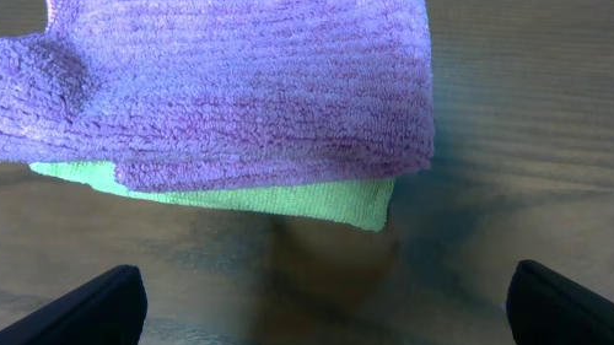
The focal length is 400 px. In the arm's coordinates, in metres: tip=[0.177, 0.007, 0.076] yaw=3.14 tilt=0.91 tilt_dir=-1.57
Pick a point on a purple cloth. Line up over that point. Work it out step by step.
Purple cloth: pixel (224, 68)
Where the gripper would land: (314, 308)
Gap right in the picture ≈ -0.034 m
Gap up in the picture ≈ 0.080 m
Picture right, in the arm's axes = (cos(yaw), sin(yaw)) = (cos(3.14), sin(3.14)) = (-1.000, 0.002)
Picture up, in the arm's axes = (-sin(yaw), cos(yaw)) = (-0.002, -1.000)
Move = gap right × picture right + gap up × picture up = -0.034 × (-1.000, 0.002) + 0.080 × (-0.002, -1.000) = (0.034, -0.080) m
Target = tip + move = (0.177, 0.007) + (0.034, -0.080) = (0.211, -0.073) m
Length of the move = √(0.034² + (-0.080)²) = 0.087 m
Lined up before the move (within 0.02 m)? 0.087 ≥ 0.02, so no
